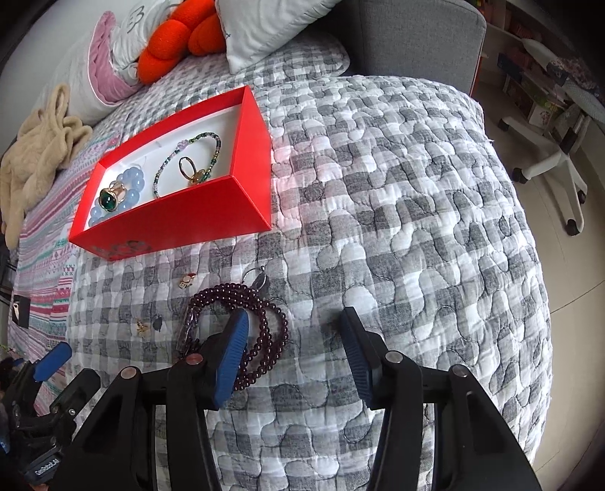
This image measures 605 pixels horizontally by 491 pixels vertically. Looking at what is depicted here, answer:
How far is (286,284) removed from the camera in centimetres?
13.5

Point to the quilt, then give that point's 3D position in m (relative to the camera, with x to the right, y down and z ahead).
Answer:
[416,227], at (0.075, -0.017, 0.131)

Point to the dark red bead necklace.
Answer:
[263,335]

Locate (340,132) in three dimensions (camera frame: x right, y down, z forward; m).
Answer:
(0.037, -0.102, 0.170)

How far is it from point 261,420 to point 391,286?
0.107 metres

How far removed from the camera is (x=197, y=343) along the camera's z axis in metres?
0.133

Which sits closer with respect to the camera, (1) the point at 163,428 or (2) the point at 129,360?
(1) the point at 163,428

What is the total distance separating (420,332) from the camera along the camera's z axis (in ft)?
0.356

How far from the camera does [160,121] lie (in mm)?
146

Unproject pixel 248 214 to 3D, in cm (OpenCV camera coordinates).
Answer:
(-2.7, -2.3, 13.0)

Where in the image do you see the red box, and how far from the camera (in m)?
(170, 222), 0.130 m

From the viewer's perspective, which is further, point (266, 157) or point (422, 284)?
point (266, 157)

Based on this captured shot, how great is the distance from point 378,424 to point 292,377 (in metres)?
0.055

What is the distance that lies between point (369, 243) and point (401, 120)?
12.4 centimetres

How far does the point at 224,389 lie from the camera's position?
0.071m

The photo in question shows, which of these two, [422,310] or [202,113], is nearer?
[422,310]

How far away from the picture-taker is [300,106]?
0.194m

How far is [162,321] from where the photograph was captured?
0.477 ft

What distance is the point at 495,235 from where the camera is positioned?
0.380 feet

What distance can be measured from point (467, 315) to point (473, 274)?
0.026 meters
